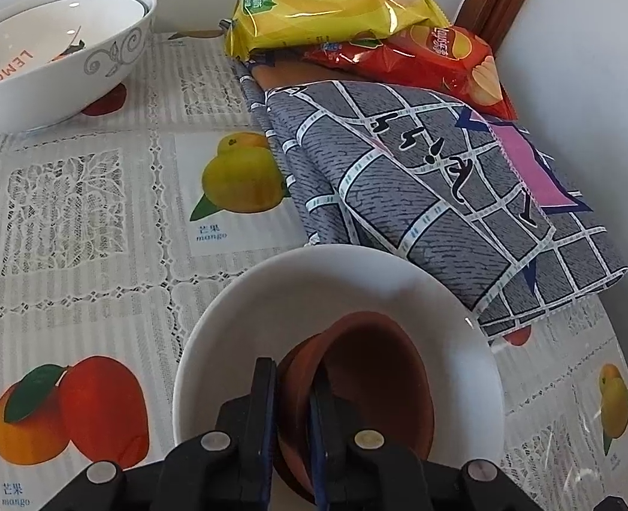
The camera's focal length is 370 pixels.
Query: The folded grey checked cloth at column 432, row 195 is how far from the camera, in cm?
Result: Maybe 16.1 cm.
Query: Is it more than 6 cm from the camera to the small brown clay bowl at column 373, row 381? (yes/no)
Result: Yes
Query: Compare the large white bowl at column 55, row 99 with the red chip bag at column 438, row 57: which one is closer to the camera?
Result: The large white bowl is nearer the lens.
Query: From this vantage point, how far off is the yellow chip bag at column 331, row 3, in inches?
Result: Roughly 9.9 in.
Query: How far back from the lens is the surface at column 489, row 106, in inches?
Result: Estimated at 11.6 in.
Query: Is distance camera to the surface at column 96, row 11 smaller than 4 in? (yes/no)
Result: No
